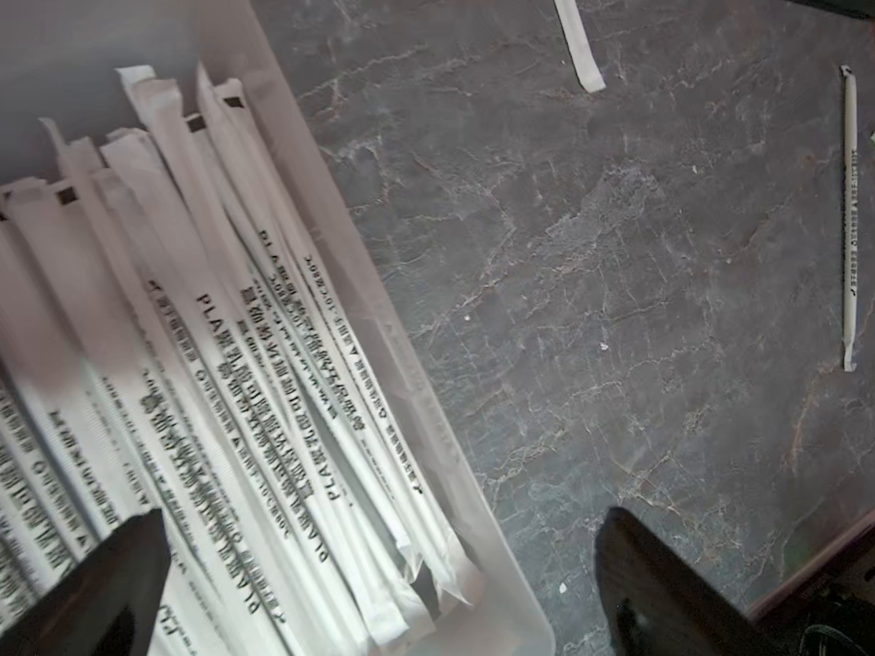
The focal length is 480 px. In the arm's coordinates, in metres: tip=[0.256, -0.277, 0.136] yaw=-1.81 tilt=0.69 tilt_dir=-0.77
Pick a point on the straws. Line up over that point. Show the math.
Straws: at (216, 395)
Where the gripper would land: (269, 420)
Offset right in the image ≈ -0.021 m
Offset up in the image ≈ 0.010 m
Image right, in the arm's axes = (cos(yaw), sin(yaw)) = (cos(-1.81), sin(-1.81)) = (-0.237, -0.972)
Image up, in the arm's axes = (-sin(yaw), cos(yaw)) = (0.972, -0.237)
Move = offset right × image right + offset up × image up = -0.021 × (-0.237, -0.972) + 0.010 × (0.972, -0.237) = (0.015, 0.018) m
Target = tip + move = (0.256, -0.277) + (0.015, 0.018) = (0.271, -0.259) m
Length of the move = √(0.015² + 0.018²) = 0.023 m
Lined up already (within 0.02 m)? 0.023 ≥ 0.02, so no
